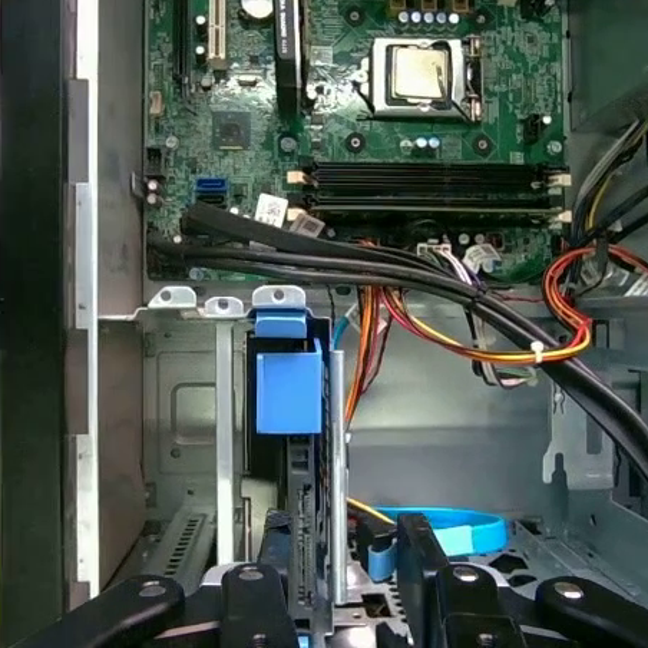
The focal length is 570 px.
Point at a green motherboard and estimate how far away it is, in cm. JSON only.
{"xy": [217, 124], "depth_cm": 32.6}
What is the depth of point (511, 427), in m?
0.349
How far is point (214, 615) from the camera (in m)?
0.099
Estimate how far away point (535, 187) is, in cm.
32.5
